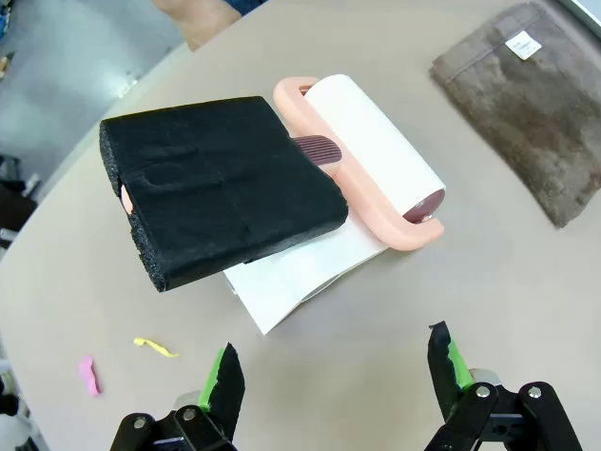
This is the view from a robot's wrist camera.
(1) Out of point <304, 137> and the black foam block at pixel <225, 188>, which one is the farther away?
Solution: Point <304, 137>, I'd say.
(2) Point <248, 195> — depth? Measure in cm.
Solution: It's roughly 12.9 centimetres from the lens.
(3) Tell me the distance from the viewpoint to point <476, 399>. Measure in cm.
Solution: 7.6 centimetres or so.
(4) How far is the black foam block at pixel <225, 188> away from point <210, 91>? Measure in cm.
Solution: ~20.1 centimetres
